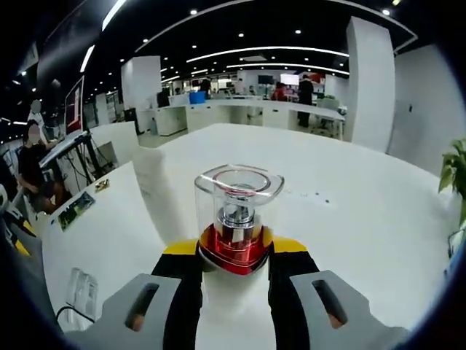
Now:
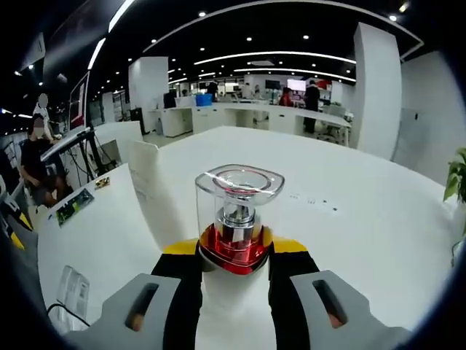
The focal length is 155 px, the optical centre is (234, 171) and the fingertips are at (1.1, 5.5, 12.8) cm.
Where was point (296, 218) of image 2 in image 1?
[291, 211]
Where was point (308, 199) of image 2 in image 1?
[301, 192]
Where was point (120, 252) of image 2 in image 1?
[125, 252]
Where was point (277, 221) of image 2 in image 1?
[276, 219]
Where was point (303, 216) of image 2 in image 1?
[298, 210]
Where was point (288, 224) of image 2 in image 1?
[284, 218]
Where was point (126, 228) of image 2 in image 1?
[129, 228]
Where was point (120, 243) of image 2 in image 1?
[124, 242]
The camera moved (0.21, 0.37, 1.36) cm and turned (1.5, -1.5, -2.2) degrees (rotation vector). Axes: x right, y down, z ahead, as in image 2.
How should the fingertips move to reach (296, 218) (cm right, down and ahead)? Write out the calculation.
Same point in image 1: (291, 211)
Lens distortion: small
With the camera's turn undone = (291, 211) rotated by (-1.5, 1.5, 2.2) degrees = (294, 218)
Parallax in x = 294 − 296 = -2 px, too small to triangulate
Estimated depth ≈ 28.4 cm
Right of the camera ≈ 12.6 cm
Down from the camera ≈ 9.4 cm
From the fingertips = (right, down, depth) − fingertips = (12.6, 9.4, 28.4) − (1.1, 5.5, 12.8) = (11.5, 3.9, 15.6) cm
Between the fingers? no
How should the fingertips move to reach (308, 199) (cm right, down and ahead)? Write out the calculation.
Same point in image 1: (301, 192)
Lens distortion: small
With the camera's turn undone = (301, 192) rotated by (-1.5, 1.5, 2.2) degrees = (305, 199)
Parallax in x = 305 − 308 = -3 px, too small to triangulate
Estimated depth ≈ 33.5 cm
Right of the camera ≈ 17.7 cm
Down from the camera ≈ 6.6 cm
From the fingertips = (right, down, depth) − fingertips = (17.7, 6.6, 33.5) − (1.1, 5.5, 12.8) = (16.6, 1.1, 20.7) cm
Between the fingers? no
